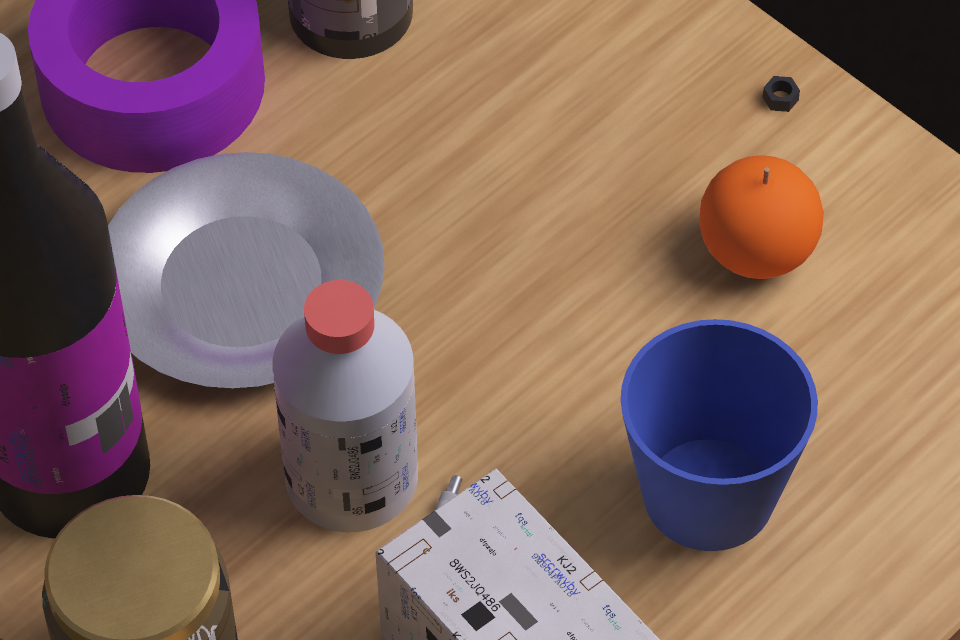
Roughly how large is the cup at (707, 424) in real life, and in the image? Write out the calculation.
True size: about 10.4 cm
Opposite edges: (657, 527), (755, 327)
Apparent size = sqrt((755 - 657)^2 + (527 - 327)^2) = 223 px
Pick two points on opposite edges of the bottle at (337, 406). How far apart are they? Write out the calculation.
True size: about 6.1 cm
Opposite edges: (277, 412), (414, 399)
Apparent size = sqrt((414 - 277)^2 + (412 - 399)^2) = 138 px
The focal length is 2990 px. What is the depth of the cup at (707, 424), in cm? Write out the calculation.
Depth = focal length * true size / apparent size = 2990 * 10.4 / 223 = 139.4 cm
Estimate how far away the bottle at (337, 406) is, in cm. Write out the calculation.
Depth = focal length * true size / apparent size = 2990 * 6.1 / 138 = 132.2 cm
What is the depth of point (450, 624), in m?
1.27
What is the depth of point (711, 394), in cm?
138.2
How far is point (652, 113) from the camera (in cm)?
152.0
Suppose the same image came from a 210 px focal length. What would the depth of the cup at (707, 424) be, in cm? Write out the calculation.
Depth = focal length * true size / apparent size = 210 * 10.4 / 223 = 9.8 cm
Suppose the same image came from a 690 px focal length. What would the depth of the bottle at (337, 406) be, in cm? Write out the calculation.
Depth = focal length * true size / apparent size = 690 * 6.1 / 138 = 30.5 cm
